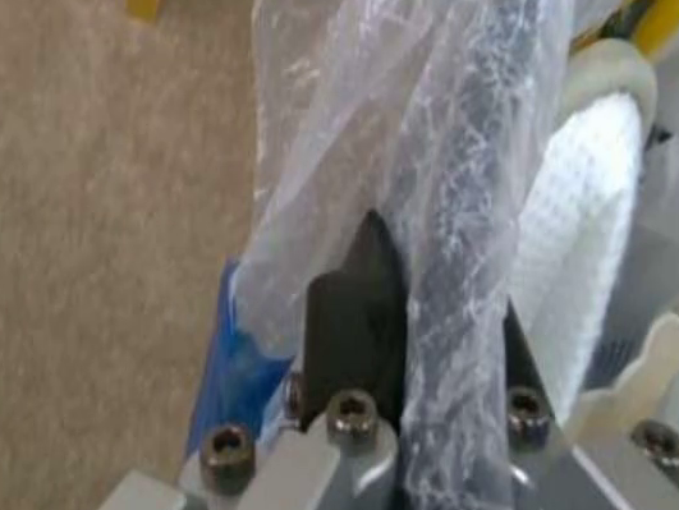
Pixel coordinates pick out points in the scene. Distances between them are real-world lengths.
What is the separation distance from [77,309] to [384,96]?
348 millimetres

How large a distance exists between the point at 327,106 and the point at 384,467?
0.052 meters

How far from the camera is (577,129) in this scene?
135 mm

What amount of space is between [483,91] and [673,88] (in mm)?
104

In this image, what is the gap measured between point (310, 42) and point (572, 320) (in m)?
0.077

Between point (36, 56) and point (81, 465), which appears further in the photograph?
point (36, 56)

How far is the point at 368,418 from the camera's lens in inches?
3.54

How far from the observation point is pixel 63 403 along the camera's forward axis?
38.0 centimetres

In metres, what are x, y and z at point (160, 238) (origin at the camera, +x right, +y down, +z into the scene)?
(-0.125, -0.009, 0.439)

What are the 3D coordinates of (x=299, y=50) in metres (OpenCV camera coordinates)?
(-0.008, -0.032, 0.130)

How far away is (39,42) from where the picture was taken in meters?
0.468

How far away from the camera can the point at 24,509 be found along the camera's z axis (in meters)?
0.352

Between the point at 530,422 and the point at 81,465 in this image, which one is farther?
the point at 81,465

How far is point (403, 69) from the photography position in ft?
0.336

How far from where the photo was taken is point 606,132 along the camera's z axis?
137 mm

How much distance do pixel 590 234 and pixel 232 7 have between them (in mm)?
450

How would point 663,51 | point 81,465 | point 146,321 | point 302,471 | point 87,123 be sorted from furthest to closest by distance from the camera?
point 87,123 → point 146,321 → point 81,465 → point 663,51 → point 302,471

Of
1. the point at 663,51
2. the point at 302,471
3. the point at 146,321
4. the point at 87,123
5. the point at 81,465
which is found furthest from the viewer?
the point at 87,123

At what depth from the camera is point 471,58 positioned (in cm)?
8.6

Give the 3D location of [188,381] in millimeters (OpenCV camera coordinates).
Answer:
(-98, 62, 406)

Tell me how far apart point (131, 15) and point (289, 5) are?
41.7 centimetres

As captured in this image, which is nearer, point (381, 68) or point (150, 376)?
point (381, 68)

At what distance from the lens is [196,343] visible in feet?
1.369
